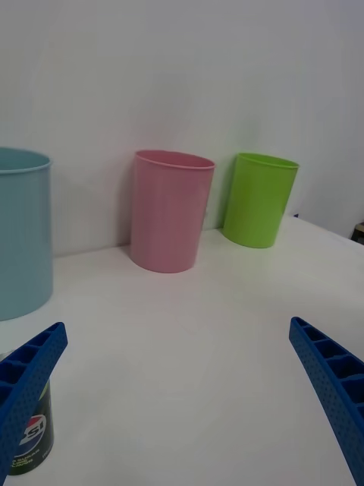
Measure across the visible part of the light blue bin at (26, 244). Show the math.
True size ≈ 25.1 cm
Opposite edges: (26, 150), (26, 313)
Size in pixels = 313 − 150 = 163 px
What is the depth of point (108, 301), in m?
0.504
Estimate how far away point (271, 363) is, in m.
0.415
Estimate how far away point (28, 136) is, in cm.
48.9
